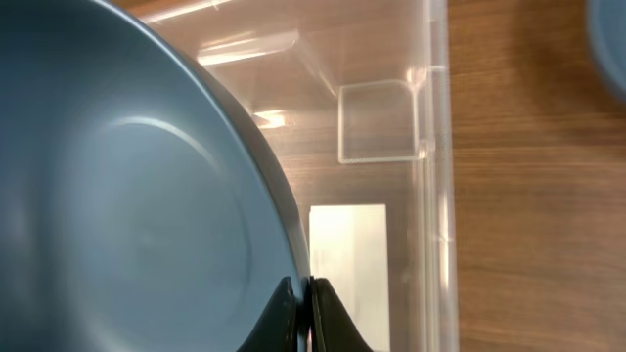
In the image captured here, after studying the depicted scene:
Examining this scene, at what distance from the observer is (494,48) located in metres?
0.269

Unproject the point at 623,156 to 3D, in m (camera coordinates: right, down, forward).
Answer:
(0.227, -0.013, 0.228)

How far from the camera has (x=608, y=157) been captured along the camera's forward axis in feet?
0.757

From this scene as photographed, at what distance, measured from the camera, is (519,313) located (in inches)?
9.27

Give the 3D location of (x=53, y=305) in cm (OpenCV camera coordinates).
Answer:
(-12.6, 6.4, 15.5)

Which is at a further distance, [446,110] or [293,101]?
[293,101]

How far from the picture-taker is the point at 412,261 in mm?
266

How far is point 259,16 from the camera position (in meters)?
0.215

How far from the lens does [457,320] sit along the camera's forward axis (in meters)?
0.249

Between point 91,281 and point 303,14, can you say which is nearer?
point 91,281

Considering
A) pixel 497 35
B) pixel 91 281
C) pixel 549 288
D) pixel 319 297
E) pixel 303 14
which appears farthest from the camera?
pixel 497 35

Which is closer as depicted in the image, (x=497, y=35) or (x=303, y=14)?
(x=303, y=14)

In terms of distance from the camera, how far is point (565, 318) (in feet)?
0.741

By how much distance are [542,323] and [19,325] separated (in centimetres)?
32.1

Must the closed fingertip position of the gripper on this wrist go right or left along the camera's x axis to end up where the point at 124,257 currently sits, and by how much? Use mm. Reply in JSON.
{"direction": "left", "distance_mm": 85}

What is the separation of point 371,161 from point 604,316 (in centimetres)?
19.7

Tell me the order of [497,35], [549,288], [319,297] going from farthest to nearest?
[497,35], [549,288], [319,297]

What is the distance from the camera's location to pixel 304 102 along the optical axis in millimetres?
316

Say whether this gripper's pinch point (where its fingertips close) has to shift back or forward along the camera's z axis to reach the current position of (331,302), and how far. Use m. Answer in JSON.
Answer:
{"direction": "back", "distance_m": 0.021}

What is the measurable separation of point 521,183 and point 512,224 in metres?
0.033

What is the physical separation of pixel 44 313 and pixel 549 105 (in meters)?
0.355

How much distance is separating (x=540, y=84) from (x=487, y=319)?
0.191 m

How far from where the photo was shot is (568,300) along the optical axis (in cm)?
22.7

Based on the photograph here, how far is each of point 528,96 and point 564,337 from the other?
183 millimetres

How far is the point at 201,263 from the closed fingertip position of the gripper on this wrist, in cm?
6.1

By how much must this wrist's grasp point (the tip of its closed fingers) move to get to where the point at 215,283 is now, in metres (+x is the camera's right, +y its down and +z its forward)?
(-0.040, 0.011, 0.040)

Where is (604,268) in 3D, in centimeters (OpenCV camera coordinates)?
(20.8, 6.6, 22.2)
